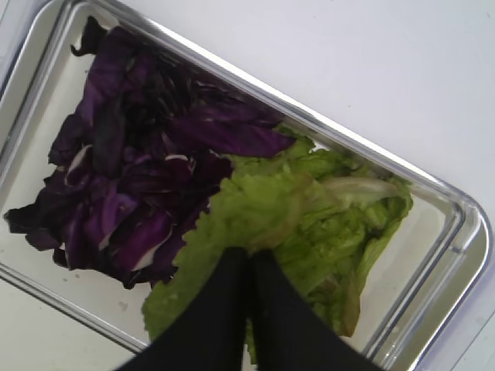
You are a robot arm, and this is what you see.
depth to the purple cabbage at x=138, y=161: 193 mm
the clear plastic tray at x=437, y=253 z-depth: 212 mm
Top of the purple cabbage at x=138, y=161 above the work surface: 30 mm
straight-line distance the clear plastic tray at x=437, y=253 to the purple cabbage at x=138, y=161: 171 mm
